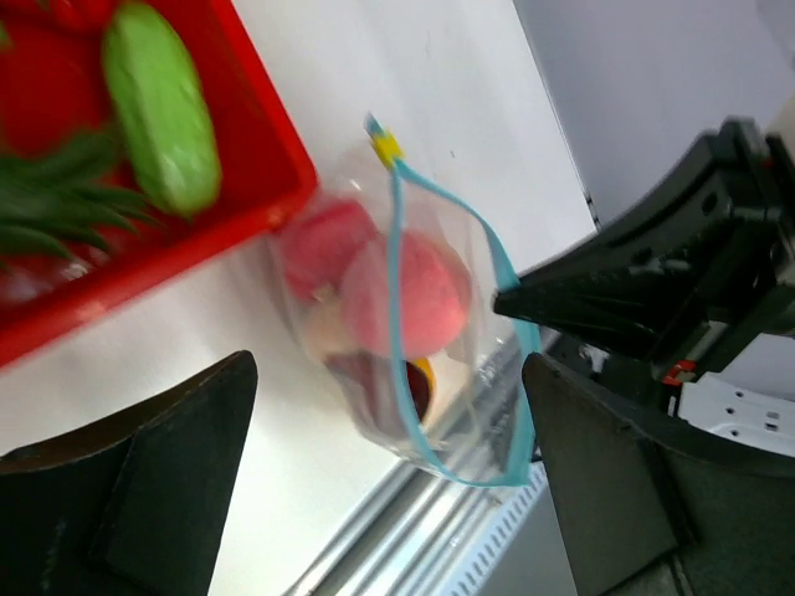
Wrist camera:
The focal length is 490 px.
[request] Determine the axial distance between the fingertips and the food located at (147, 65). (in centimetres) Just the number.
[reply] 19
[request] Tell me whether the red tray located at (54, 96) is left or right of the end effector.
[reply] left
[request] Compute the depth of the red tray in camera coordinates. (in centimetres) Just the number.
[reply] 27
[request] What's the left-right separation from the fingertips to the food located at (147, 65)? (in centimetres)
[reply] left: 14
